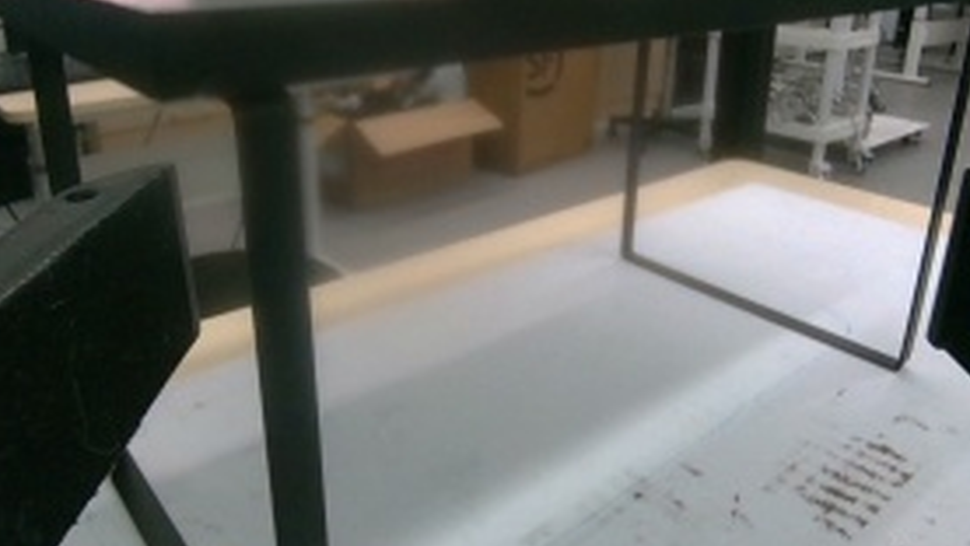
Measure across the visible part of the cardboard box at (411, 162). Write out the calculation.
Actual span: about 28.0 cm
Opposite edges: (406, 114), (415, 194)
Span in the image = sqrt((415 - 406)^2 + (194 - 114)^2) = 81 px
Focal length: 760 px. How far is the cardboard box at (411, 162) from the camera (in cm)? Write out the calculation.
Depth = focal length * actual span / span in the image = 760 * 28.0 / 81 = 262.7 cm
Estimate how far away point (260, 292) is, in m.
0.150
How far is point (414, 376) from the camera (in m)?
0.410
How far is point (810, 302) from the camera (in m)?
0.496
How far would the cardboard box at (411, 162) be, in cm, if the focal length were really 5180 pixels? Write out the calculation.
Depth = focal length * actual span / span in the image = 5180 * 28.0 / 81 = 1790.6 cm
